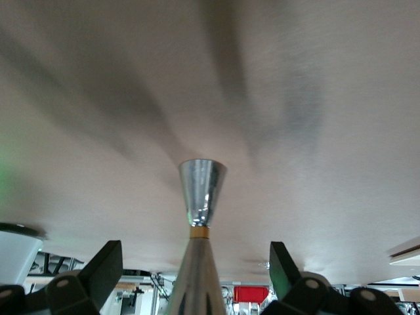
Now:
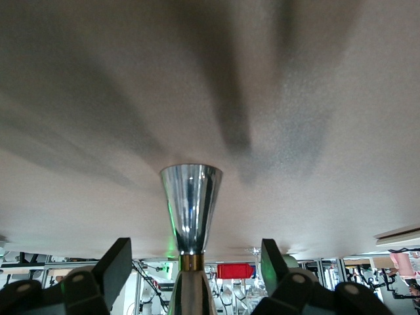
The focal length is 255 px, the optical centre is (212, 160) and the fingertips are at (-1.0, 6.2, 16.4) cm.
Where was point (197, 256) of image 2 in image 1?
[204, 228]
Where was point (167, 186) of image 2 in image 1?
[183, 177]
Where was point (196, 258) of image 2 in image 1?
[203, 230]
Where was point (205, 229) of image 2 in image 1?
[210, 205]
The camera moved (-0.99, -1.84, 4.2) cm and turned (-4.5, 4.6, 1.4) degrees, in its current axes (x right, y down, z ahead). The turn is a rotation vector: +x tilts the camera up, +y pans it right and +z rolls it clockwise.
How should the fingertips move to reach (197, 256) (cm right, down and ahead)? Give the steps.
Match in image 1: (204, 228)
Lens distortion: small
Corrected for the turn = (204, 228) rotated by (4.5, -4.6, -1.4) degrees = (185, 208)
Parallax in y = 208 − 256 = -48 px
Pixels from centre = 208 − 160 = 48 px
Depth = (focal length × move down − pixels from centre × move ahead) / parallax = (255 × (-1.84) − 48 × 4.2) / (-48) = (-469.2 − 201.6) / (-48) = -670.8 / (-48) = 14.0 cm
Right of the camera = (x − centre x) × depth / focal length = (197 − 212) × 14.0 / 255 = -0.8 cm
Down from the camera = (y − centre y) × depth / focal length = (256 − 160) × 14.0 / 255 = 5.3 cm
From the fingertips = (right, down, depth) − fingertips = (-0.8, 5.3, 14.0) − (-1.0, 6.2, 16.4) = (0.2, -0.9, -2.4) cm
Between the fingers? maybe
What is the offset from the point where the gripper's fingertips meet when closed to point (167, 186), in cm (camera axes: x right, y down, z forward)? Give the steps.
Match in image 1: (183, 177)
Lens distortion: small
Corrected for the turn = (183, 177) rotated by (4.5, -4.6, -1.4) degrees = (162, 158)
Parallax in y = 158 − 186 = -28 px
Pixels from centre = 158 − 160 = -2 px
Depth = (focal length × move down − pixels from centre × move ahead) / parallax = (255 × (-1.84) − (-2) × 4.2) / (-28) = (-469.2 − (-8.4)) / (-28) = -460.8 / (-28) = 16.5 cm
Right of the camera = (x − centre x) × depth / focal length = (167 − 212) × 16.5 / 255 = -2.9 cm
Down from the camera = (y − centre y) × depth / focal length = (186 − 160) × 16.5 / 255 = 1.7 cm
From the fingertips = (right, down, depth) − fingertips = (-2.9, 1.7, 16.5) − (-1.0, 6.2, 16.4) = (-1.9, -4.5, 0.1) cm
Between the fingers? no
